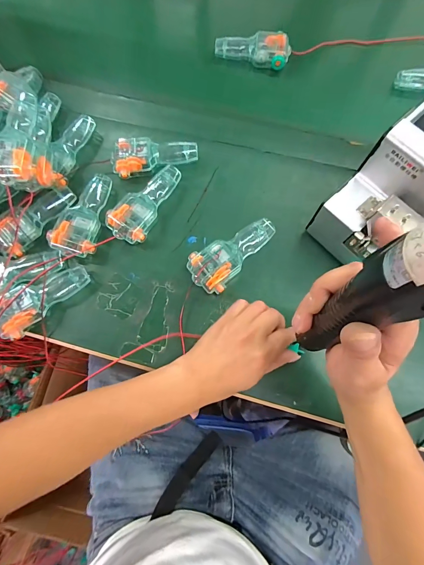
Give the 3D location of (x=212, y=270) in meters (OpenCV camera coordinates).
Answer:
(0.001, -0.016, 0.374)

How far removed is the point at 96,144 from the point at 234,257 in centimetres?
29.2

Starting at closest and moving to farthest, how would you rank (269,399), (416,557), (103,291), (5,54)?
(416,557) < (269,399) < (103,291) < (5,54)

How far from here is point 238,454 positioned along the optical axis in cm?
49.9

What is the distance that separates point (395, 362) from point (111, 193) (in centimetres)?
39.8

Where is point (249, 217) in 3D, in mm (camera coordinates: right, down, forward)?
(54, -93, 418)

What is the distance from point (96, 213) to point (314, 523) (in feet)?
1.783

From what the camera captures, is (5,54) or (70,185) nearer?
(70,185)

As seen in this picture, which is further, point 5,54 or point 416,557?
point 5,54

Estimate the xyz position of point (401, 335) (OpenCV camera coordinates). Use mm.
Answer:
(131, 36, 204)

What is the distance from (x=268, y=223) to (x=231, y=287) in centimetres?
9.8

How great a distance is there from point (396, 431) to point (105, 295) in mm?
344

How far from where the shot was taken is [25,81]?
1.443 feet

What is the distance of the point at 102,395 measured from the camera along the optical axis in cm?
28.8

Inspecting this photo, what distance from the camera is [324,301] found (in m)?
0.228

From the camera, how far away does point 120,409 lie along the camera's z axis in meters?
0.287

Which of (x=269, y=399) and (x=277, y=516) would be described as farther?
(x=277, y=516)

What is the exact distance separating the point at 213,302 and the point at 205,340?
0.212 feet

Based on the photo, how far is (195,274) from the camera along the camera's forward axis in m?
0.376

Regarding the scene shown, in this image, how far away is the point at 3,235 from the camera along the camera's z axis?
380 millimetres

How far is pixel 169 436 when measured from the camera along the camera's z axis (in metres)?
0.477

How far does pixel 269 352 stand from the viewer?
11.99 inches

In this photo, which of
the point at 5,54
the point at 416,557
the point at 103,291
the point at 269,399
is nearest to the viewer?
the point at 416,557
